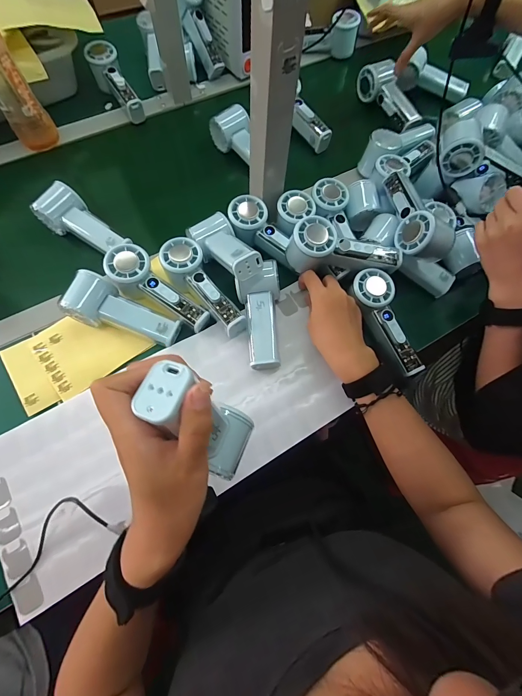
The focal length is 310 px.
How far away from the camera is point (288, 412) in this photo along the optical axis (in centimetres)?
40.1

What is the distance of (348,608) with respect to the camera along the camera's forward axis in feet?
0.741

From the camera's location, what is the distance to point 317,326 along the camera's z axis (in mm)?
391

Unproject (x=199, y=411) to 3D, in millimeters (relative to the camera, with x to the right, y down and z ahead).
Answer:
(-38, 40, 190)

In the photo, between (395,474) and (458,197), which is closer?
(395,474)

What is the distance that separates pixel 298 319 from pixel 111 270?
0.264 meters

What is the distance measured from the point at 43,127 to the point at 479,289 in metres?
0.759

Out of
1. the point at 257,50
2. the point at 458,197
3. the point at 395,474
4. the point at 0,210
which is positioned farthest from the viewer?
the point at 0,210

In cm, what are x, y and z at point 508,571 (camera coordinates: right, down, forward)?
(20.0, 18.0, 24.6)

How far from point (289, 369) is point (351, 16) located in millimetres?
736

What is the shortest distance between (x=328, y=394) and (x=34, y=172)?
2.266 feet

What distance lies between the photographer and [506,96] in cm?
49.9

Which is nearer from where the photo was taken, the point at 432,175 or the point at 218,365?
the point at 218,365

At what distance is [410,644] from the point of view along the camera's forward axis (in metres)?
0.187

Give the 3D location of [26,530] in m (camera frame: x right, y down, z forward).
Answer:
(-0.264, 0.206, 0.344)

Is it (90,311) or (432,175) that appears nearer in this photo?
(90,311)

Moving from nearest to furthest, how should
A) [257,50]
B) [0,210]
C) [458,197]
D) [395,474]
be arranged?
[257,50] → [395,474] → [458,197] → [0,210]

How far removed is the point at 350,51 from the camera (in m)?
0.656

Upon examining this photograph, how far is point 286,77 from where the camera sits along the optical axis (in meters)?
0.321

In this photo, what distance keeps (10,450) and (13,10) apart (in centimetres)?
63.3

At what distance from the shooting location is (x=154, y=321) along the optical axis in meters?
0.412

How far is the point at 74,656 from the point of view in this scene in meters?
0.258

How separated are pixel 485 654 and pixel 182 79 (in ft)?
2.713
